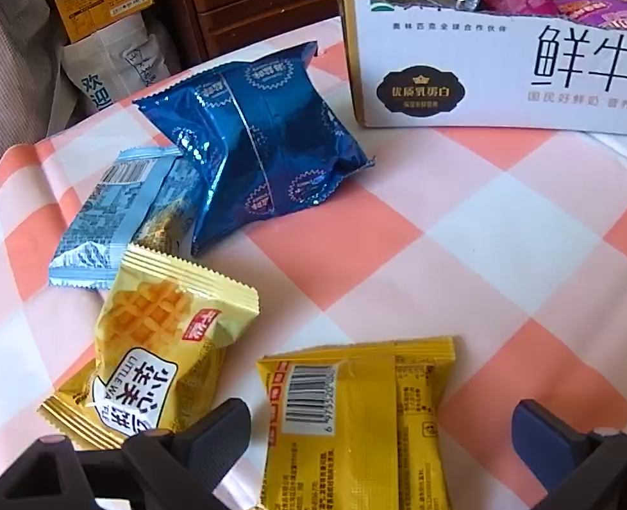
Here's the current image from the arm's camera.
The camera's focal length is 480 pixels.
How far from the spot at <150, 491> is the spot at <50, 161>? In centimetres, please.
27.5 centimetres
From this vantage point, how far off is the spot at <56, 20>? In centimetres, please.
53.2 centimetres
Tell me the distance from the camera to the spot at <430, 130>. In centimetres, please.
23.6 centimetres
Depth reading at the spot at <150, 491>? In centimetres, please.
7.4 centimetres
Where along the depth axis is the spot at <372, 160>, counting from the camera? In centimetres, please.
21.0 centimetres
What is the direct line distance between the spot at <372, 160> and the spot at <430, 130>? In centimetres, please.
4.8 centimetres
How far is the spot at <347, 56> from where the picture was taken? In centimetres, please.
21.2 centimetres
